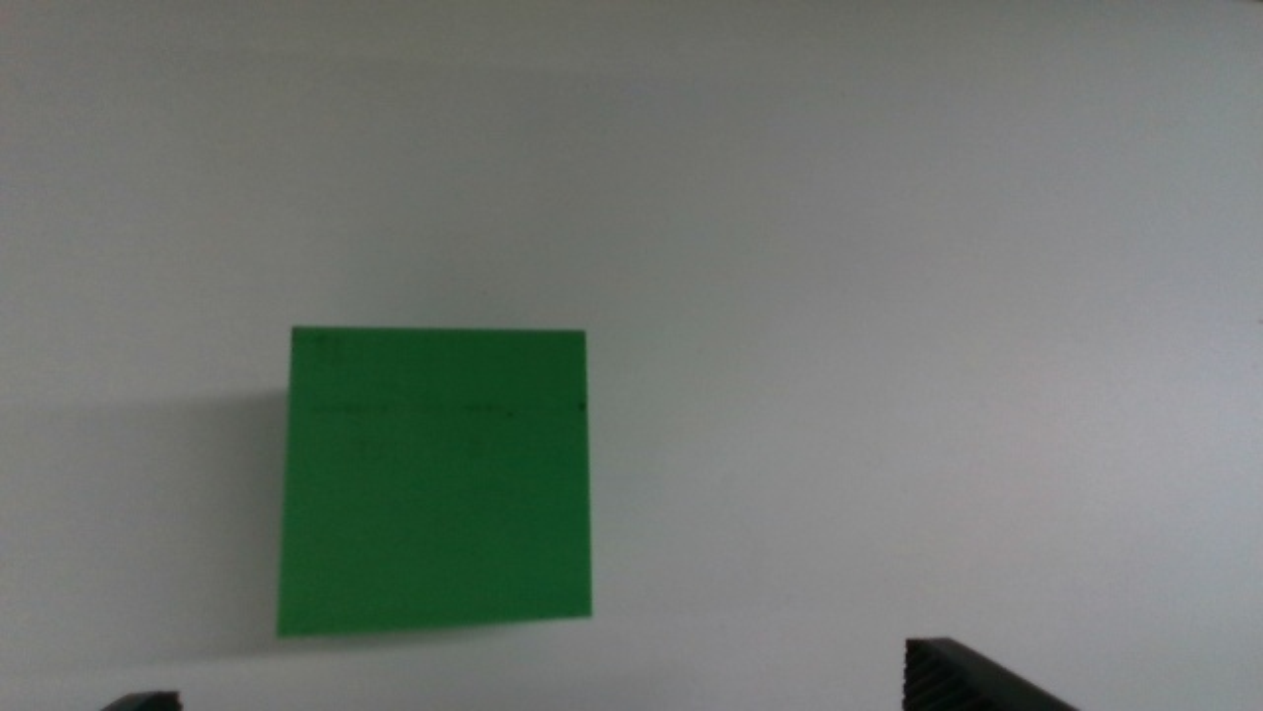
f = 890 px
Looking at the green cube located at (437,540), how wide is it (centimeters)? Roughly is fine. 5 cm
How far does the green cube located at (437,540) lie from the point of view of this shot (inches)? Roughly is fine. 6 in
